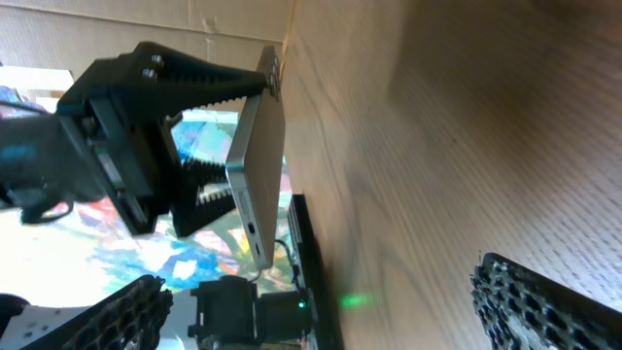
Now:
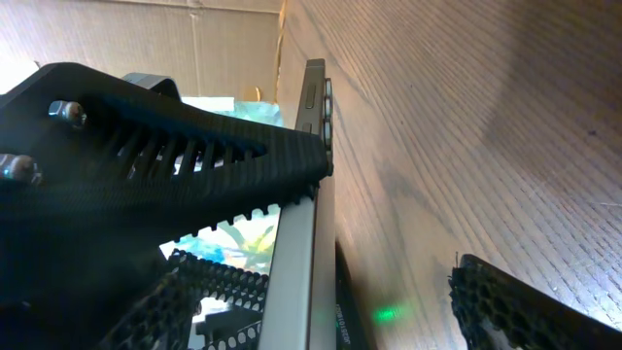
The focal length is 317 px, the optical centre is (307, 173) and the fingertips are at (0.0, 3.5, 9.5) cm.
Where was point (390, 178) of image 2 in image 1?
[353, 179]
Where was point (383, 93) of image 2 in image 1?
[352, 114]
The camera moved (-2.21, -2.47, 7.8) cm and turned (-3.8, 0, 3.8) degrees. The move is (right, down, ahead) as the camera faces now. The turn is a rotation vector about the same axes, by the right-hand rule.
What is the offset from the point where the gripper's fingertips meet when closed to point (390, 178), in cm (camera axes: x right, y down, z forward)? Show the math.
In image 1: (353, 179)
Lens distortion: small
With the camera's turn undone = (353, 179) rotated by (3.8, 0, -3.8) degrees = (353, 155)
Disparity in x = 353 - 390 = -37 px
Pixels from centre = 353 - 307 = 46 px
Depth = (focal length * move right - pixels from centre * move ahead) / disparity = (317 * (-2.21) - 46 * 7.8) / (-37) = (-700.57 - 358.8) / (-37) = -1059.37 / (-37) = 28.6 cm
Right of the camera = (x - centre x) * depth / focal length = (390 - 307) * 28.6 / 317 = 7.5 cm
Down from the camera = (y - centre y) * depth / focal length = (178 - 173) * 28.6 / 317 = 0.5 cm
Offset = (right, down, depth) - fingertips = (7.5, 0.5, 28.6) - (0.0, 3.5, 9.5) = (7.5, -3.0, 19.1) cm
Is that point where the fingertips would close? no
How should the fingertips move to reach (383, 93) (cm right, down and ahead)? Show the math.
In image 1: (352, 114)
Lens distortion: small
With the camera's turn undone = (352, 114) rotated by (3.8, 0, -3.8) degrees = (348, 89)
Disparity in x = 348 - 383 = -35 px
Pixels from centre = 348 - 307 = 41 px
Depth = (focal length * move right - pixels from centre * move ahead) / disparity = (317 * (-2.21) - 41 * 7.8) / (-35) = (-700.57 - 319.8) / (-35) = -1020.37 / (-35) = 29.2 cm
Right of the camera = (x - centre x) * depth / focal length = (383 - 307) * 29.2 / 317 = 7.0 cm
Down from the camera = (y - centre y) * depth / focal length = (93 - 173) * 29.2 / 317 = -7.4 cm
Offset = (right, down, depth) - fingertips = (7.0, -7.4, 29.2) - (0.0, 3.5, 9.5) = (7.0, -10.9, 19.7) cm
Is that point where the fingertips would close? no
